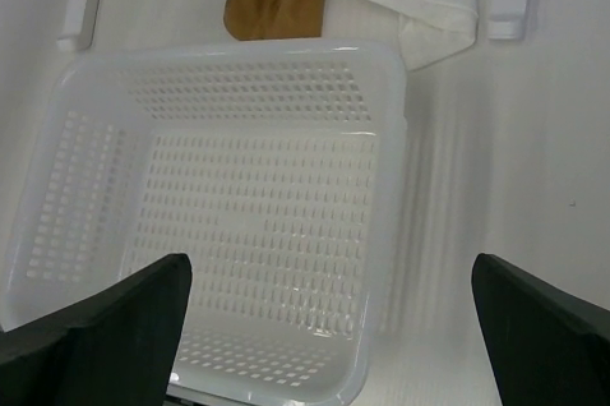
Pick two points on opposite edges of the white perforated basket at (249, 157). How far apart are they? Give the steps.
Physical size: about 26.2 cm
Edges: (177, 383), (241, 43)
Size in pixels = sqrt((241 - 177)^2 + (383 - 43)^2) = 346 px
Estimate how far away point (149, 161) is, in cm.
54.1
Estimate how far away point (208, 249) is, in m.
0.492
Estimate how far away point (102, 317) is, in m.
0.094
